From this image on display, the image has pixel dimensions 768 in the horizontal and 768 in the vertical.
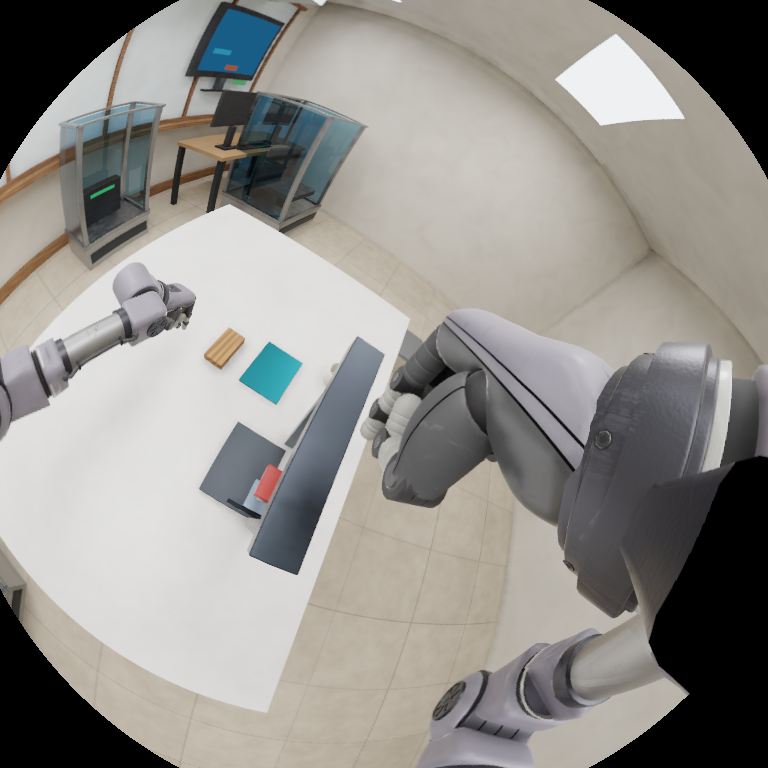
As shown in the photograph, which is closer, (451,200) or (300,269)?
(300,269)

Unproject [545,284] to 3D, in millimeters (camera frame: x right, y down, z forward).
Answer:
(2209, -1361, 2940)

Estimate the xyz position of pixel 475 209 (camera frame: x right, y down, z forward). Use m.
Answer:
(1.107, -2.111, 2.553)

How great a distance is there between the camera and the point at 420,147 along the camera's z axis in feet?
7.02

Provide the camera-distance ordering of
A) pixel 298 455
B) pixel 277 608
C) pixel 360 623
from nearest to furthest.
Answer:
pixel 298 455 < pixel 277 608 < pixel 360 623

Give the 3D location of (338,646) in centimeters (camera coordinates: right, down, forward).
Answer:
(-27.6, 159.3, 100.3)

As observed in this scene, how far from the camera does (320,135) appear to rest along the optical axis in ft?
4.56

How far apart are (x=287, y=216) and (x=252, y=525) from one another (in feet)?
9.32

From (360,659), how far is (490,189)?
4460mm

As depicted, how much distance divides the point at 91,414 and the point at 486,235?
12.162 feet

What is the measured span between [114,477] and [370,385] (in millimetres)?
699

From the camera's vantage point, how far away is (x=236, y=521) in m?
0.53

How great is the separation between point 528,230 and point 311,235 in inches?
103.87

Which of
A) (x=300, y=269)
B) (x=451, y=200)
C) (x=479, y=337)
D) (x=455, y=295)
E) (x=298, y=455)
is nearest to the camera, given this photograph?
(x=479, y=337)

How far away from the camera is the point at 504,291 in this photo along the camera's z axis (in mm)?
3241

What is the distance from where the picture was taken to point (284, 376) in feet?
2.58

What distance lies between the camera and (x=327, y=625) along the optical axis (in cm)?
106.1

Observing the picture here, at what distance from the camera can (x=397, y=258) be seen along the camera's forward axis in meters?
3.35

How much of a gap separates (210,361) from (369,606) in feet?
5.41

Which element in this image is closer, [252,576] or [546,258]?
[252,576]

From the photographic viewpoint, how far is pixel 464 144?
197.7cm

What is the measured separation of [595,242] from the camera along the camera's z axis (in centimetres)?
222.9

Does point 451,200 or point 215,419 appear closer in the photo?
point 215,419
